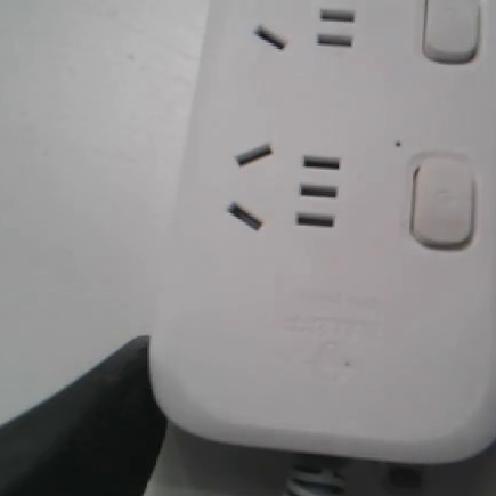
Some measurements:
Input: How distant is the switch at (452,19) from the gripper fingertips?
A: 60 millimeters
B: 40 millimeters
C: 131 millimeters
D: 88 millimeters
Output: D
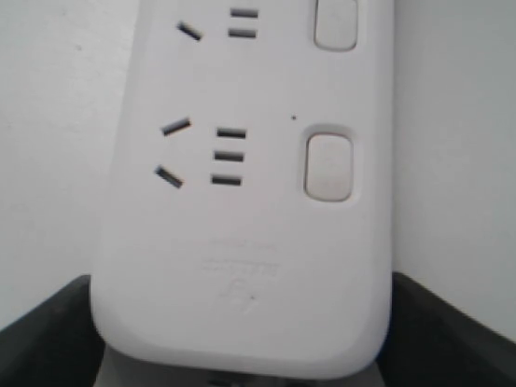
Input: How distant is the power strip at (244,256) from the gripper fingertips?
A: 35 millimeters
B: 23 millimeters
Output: B
